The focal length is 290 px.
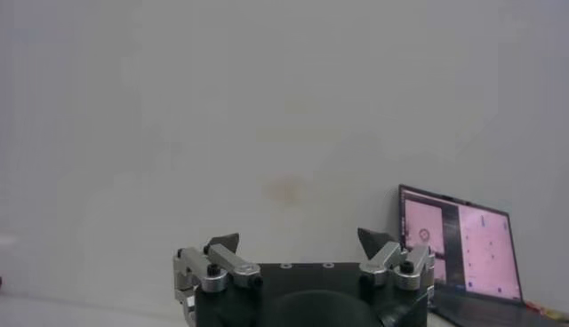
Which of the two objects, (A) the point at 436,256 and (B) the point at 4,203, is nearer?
(B) the point at 4,203

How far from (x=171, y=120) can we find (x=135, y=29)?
234 millimetres

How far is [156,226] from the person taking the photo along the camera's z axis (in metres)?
0.63

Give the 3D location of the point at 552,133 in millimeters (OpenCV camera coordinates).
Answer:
(839, -111, 915)

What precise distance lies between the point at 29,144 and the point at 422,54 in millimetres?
987

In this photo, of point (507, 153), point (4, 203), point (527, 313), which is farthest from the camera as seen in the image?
point (507, 153)

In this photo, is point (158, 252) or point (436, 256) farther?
point (436, 256)

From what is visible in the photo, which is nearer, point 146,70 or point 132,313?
point 132,313

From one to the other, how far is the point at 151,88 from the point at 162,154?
154 millimetres

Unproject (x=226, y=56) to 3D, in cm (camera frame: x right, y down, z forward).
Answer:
(-14.5, -27.0, 70.0)

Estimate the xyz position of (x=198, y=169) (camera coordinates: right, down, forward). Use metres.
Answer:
(-0.199, 0.001, 0.661)

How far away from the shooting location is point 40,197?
1.966 ft

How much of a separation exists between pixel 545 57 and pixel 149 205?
48.67 inches

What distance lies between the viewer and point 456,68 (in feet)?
2.77

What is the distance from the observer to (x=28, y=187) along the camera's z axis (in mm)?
598

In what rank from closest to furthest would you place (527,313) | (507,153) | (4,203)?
(4,203) → (527,313) → (507,153)

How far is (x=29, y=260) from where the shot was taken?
22.60 inches

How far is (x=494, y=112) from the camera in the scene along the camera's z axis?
867 mm

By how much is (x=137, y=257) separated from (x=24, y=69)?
466 mm

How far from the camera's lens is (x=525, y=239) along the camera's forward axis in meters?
0.85

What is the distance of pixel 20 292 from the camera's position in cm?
56.4

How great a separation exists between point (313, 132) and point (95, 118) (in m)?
0.50

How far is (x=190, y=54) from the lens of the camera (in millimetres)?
684
